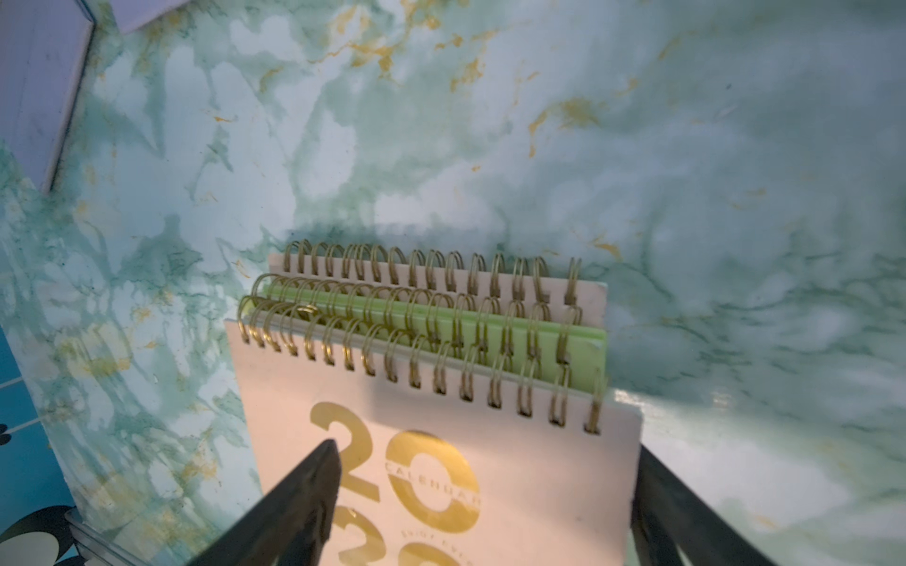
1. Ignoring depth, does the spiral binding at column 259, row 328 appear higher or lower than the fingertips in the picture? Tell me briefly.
The spiral binding at column 259, row 328 is higher in the picture.
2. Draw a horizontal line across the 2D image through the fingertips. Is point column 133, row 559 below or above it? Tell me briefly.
Point column 133, row 559 appears below the fingertips in the 2D image.
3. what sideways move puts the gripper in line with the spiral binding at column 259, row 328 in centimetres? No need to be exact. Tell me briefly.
Looks like 8 cm to the left.
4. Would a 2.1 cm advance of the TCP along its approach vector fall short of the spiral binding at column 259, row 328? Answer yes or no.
yes
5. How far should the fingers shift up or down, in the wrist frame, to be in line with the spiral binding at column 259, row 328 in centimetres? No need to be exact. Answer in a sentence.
That's 2 cm up, gripper frame.
